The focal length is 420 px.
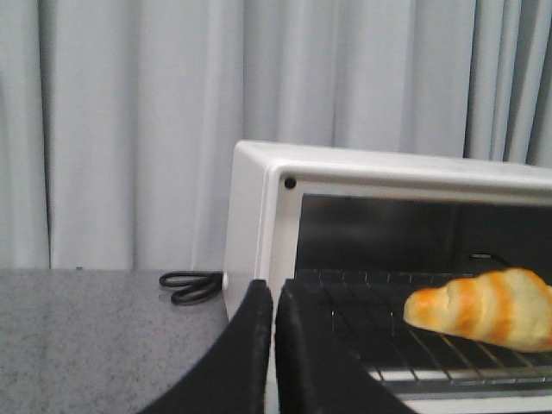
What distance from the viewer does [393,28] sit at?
62.5 cm

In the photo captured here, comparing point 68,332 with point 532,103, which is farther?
point 532,103

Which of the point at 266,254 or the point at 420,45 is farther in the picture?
the point at 420,45

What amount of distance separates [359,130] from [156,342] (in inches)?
16.23

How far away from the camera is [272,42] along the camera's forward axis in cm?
62.1

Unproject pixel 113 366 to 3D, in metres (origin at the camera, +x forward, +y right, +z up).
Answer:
(0.379, -0.144, -0.156)

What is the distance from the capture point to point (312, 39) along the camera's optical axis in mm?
615

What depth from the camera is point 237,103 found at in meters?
0.593

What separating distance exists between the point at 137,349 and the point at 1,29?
41.7cm

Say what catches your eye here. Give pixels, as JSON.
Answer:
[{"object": "black cord", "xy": [191, 286]}]

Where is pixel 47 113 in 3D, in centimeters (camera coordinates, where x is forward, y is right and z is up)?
(54.9, -29.3, 9.8)

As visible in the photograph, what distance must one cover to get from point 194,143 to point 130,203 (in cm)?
12.2

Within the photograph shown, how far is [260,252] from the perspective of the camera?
0.918ft

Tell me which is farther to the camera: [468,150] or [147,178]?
[468,150]

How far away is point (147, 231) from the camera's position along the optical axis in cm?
62.0

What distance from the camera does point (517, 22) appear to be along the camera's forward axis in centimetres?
68.8

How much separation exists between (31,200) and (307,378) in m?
0.579

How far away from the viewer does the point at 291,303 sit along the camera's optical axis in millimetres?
95
